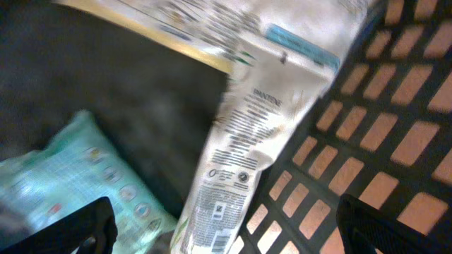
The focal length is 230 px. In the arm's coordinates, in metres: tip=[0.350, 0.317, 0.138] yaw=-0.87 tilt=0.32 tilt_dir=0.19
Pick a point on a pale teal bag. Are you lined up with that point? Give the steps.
Pale teal bag: at (55, 179)
Spot straight below the gripper: (210, 159)
Offset right in the picture: about -0.111 m
Offset up in the picture: about -0.016 m
Picture right, in the arm's axes = (cos(yaw), sin(yaw)) = (cos(-0.87), sin(-0.87)) = (0.645, -0.764)
Picture up, in the arm's axes = (-sin(yaw), cos(yaw)) = (0.764, 0.645)
Move = offset right * picture right + offset up * picture up = -0.111 * (0.645, -0.764) + (-0.016) * (0.764, 0.645) = (-0.084, 0.074) m
Goal = tip + move = (0.350, 0.317) + (-0.084, 0.074) = (0.266, 0.391) m
Distance to move = sqrt((-0.084)^2 + 0.074^2) = 0.112 m
Lined up (within 0.02 m)? 0.112 >= 0.02, so no
